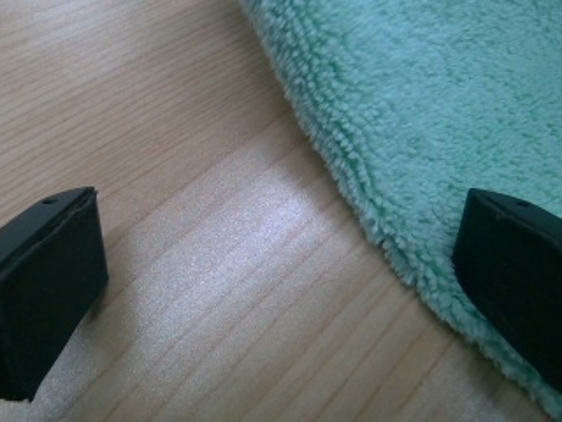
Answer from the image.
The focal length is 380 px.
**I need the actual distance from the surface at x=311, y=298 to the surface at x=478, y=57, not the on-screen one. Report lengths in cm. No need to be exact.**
9 centimeters

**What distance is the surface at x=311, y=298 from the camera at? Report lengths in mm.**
96 millimeters

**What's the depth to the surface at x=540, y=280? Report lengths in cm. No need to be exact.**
7 centimeters

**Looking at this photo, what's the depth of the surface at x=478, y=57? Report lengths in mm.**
124 millimeters

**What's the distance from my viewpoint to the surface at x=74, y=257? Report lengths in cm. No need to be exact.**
7 centimeters

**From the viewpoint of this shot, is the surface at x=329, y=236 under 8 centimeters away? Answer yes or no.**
no

